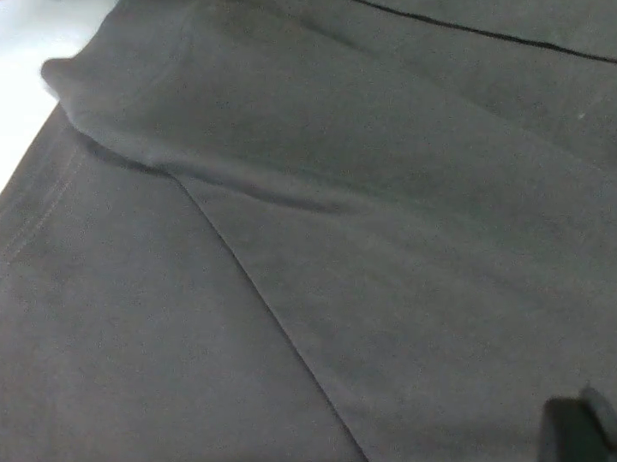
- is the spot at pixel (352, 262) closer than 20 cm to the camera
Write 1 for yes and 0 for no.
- 0
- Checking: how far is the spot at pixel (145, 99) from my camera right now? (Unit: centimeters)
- Roughly 43.7 cm
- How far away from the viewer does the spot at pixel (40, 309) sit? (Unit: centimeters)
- Roughly 40.5 cm
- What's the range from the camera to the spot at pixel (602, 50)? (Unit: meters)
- Roughly 0.361 m
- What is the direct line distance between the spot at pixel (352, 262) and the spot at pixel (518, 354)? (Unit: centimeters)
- Roughly 8.7 cm
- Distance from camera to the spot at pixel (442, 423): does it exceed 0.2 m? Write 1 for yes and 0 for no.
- 1
